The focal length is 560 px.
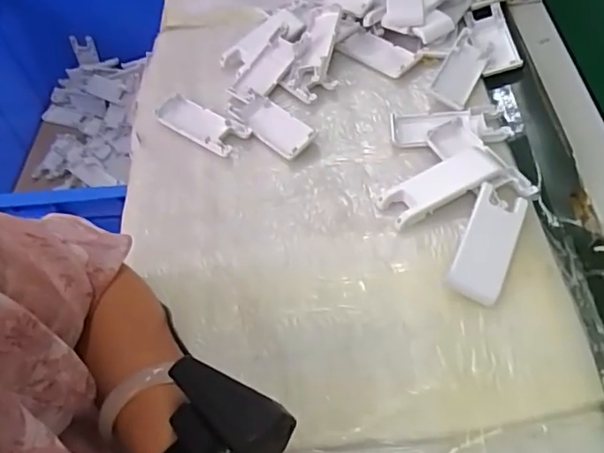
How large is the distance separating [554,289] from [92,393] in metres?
0.33

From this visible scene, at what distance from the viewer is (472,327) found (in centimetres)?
40.5

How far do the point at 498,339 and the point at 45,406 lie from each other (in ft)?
0.97

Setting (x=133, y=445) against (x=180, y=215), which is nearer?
(x=133, y=445)

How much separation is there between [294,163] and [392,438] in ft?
0.86

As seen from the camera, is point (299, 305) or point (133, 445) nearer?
point (133, 445)

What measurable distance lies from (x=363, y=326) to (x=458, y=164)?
0.550 ft

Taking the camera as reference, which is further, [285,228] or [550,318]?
[285,228]

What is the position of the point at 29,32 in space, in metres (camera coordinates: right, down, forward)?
(-0.487, -0.347, 0.983)

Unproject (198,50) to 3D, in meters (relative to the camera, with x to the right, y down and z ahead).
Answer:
(-0.121, -0.206, 0.650)

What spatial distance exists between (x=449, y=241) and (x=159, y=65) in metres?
0.40

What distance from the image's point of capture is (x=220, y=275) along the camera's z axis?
452mm

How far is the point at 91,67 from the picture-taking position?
1.01m

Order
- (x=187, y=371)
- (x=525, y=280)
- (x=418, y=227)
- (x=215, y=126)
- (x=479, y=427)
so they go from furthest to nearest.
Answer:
(x=215, y=126)
(x=418, y=227)
(x=525, y=280)
(x=479, y=427)
(x=187, y=371)

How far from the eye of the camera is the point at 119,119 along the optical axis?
98.4cm

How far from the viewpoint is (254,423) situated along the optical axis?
0.27 m

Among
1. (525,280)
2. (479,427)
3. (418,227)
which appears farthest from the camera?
(418,227)

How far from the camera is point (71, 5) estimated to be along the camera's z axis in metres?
0.96

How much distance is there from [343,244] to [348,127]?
0.452 feet

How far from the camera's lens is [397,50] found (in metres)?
0.60

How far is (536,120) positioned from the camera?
0.53m

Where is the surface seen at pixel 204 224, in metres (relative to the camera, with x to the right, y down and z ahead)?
(-0.087, -0.002, 0.494)

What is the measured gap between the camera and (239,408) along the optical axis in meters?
0.28
